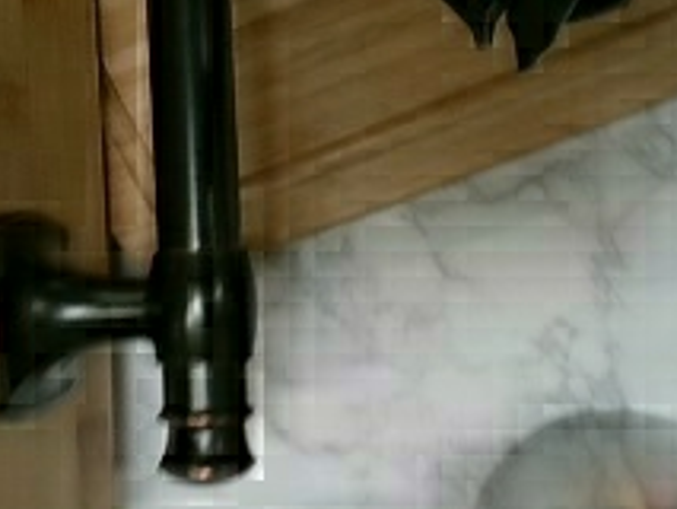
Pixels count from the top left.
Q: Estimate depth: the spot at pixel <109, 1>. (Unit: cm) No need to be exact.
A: 32cm.
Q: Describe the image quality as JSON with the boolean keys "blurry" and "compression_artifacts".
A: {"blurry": true, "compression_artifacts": true}
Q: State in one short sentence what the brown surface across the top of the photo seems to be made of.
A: It seems to be made of wood, with visible grain.
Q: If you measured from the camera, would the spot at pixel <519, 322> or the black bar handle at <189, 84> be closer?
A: The black bar handle at <189, 84>.
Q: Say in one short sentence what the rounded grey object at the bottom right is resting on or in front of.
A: It is against the pale, grey-veined marble-patterned surface.
